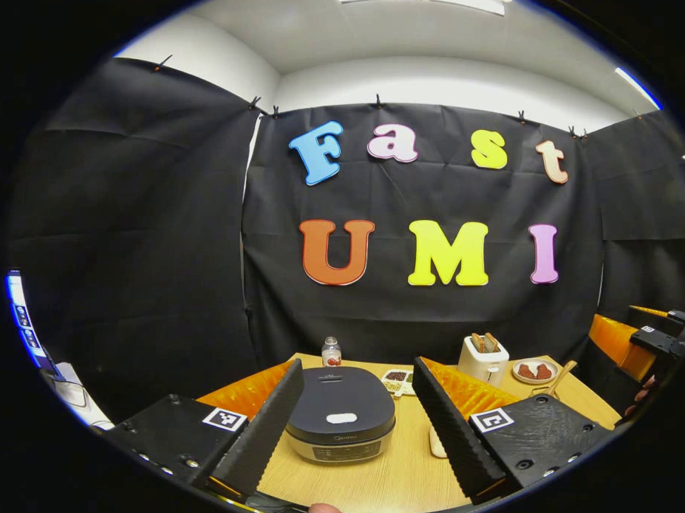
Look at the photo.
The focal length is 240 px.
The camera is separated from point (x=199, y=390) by 67.0 centimeters.
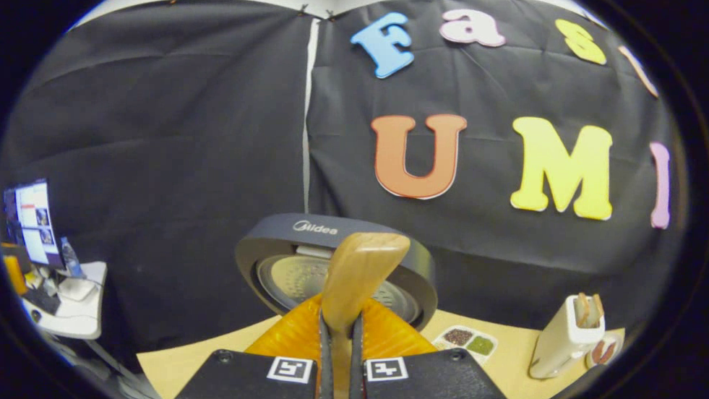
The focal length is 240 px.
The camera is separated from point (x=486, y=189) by 59.6 centimeters.
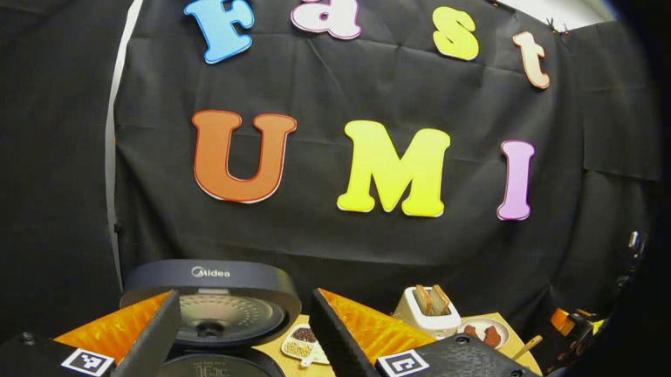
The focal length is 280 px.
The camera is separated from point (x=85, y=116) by 53.0 centimeters.
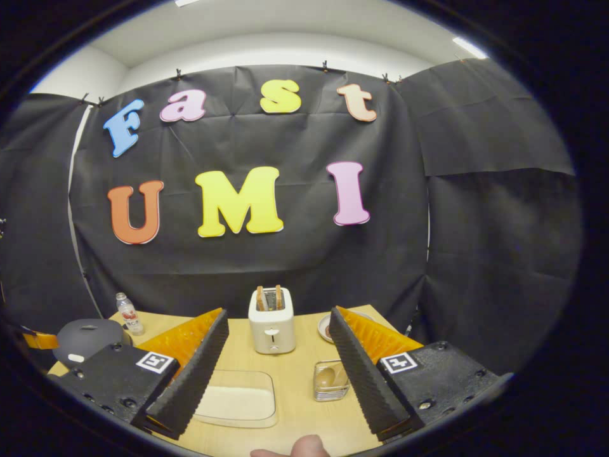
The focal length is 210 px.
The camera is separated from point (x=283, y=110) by 83.9 centimeters.
